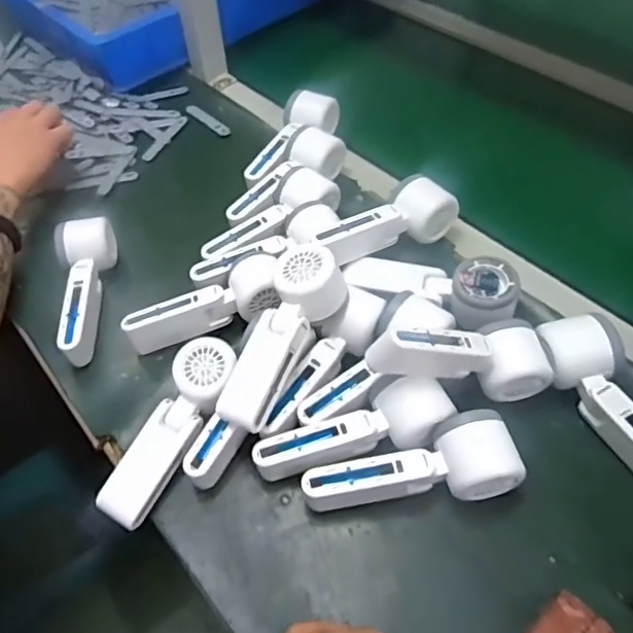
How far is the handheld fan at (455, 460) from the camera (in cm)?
47.3
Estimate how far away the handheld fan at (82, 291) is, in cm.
61.1
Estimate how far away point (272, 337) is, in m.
0.49
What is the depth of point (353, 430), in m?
0.47
